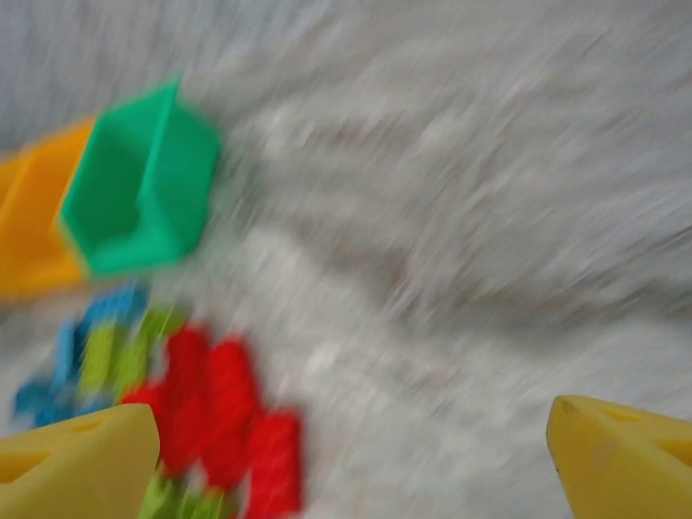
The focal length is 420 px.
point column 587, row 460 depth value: 0.080 m
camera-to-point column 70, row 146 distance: 0.503 m
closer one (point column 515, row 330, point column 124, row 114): Point column 515, row 330
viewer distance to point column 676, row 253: 0.234 m
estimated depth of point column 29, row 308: 0.513 m
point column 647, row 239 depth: 0.243 m
